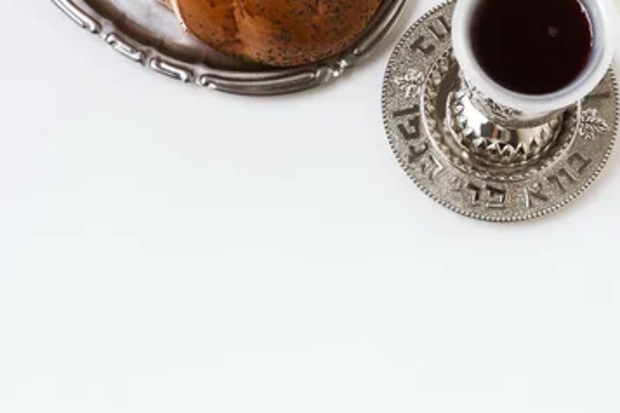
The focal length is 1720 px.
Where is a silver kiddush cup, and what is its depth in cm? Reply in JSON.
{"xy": [502, 106], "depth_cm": 86.0}
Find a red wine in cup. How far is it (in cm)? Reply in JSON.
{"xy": [532, 35], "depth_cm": 85.8}
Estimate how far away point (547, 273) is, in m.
0.95
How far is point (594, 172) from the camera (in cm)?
95.0
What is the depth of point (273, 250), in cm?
95.1
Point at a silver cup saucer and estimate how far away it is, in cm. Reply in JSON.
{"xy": [480, 162], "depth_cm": 95.2}
